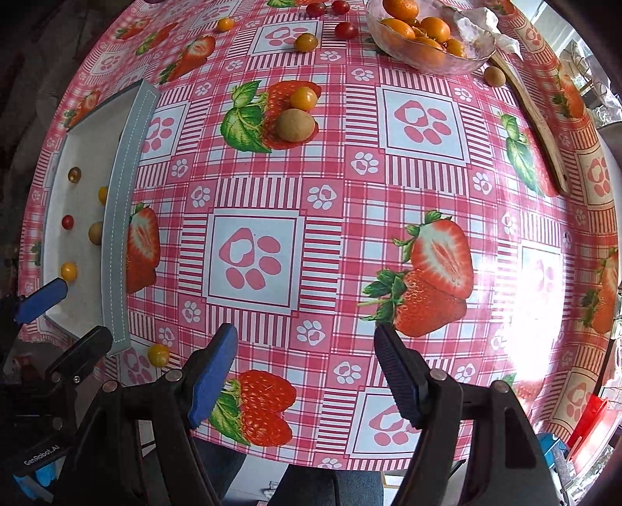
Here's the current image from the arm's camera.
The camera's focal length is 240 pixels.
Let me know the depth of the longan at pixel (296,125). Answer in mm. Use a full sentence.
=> The camera is separated from the longan at pixel (296,125) by 144 mm.
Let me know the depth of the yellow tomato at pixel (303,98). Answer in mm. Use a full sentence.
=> The camera is separated from the yellow tomato at pixel (303,98) by 150 mm.
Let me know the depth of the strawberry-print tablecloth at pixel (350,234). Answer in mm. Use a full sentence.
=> The camera is separated from the strawberry-print tablecloth at pixel (350,234) by 160 mm.
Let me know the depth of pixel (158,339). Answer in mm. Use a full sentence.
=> The camera is separated from pixel (158,339) by 184 mm.
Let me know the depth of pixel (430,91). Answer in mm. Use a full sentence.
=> The camera is separated from pixel (430,91) by 149 mm.
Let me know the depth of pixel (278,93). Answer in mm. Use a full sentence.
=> The camera is separated from pixel (278,93) by 169 mm.
